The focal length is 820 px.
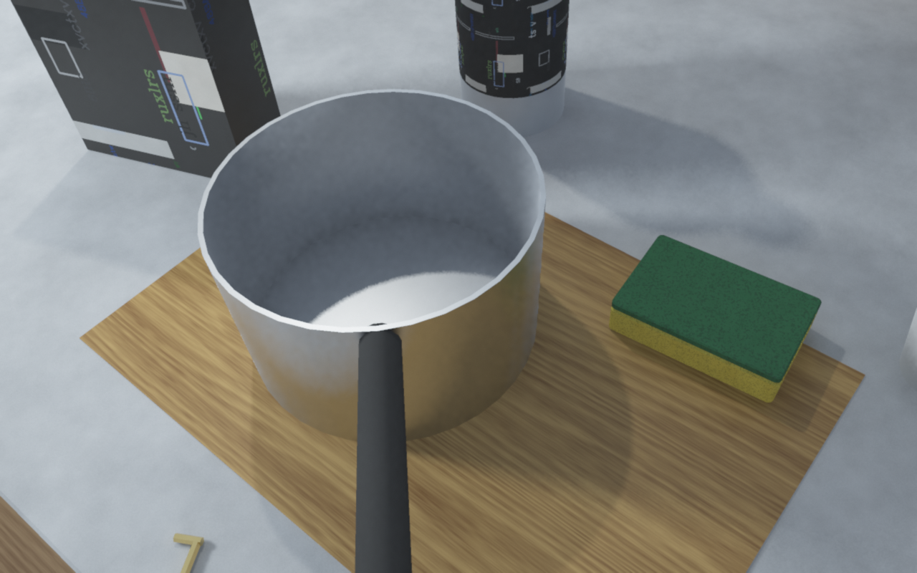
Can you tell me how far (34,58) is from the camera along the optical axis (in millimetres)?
794

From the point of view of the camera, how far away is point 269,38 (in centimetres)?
79.4

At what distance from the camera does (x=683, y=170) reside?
639 millimetres

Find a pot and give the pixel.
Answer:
[386,252]

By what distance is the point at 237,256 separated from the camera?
1.717 ft

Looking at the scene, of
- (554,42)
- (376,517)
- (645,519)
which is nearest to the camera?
(376,517)

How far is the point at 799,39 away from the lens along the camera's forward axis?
74.3 cm

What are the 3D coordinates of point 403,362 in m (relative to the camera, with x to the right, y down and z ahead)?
(-0.029, 0.040, 0.431)

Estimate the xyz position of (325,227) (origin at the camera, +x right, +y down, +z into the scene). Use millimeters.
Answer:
(-98, -44, 601)

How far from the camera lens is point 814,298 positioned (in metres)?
0.513

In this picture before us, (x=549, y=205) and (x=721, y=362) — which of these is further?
(x=549, y=205)

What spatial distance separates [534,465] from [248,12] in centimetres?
38.2

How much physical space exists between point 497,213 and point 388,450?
0.257 meters

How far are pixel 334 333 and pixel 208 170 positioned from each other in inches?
12.11

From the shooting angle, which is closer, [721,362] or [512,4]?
[721,362]

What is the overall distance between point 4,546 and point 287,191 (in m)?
1.205

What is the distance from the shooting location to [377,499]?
327 millimetres

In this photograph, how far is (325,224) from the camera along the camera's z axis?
0.600 metres
